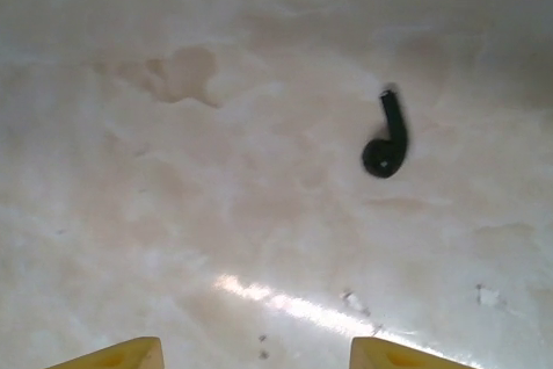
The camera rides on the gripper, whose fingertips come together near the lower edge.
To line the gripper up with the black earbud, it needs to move 5.0 centimeters right.
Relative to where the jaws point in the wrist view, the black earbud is 1.3 centimeters up.
